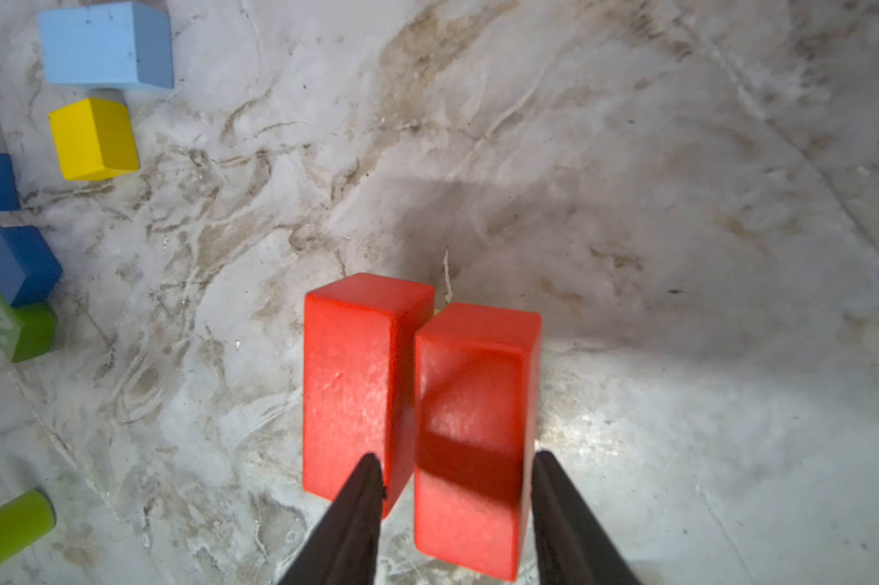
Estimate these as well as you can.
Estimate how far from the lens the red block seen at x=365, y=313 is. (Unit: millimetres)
100 mm

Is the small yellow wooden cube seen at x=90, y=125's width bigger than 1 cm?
yes

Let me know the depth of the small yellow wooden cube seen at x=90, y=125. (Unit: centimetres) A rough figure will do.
17 cm

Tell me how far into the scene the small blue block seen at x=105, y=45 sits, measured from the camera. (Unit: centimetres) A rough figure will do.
16 cm

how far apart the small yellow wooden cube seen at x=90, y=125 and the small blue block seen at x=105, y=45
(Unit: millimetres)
34 mm

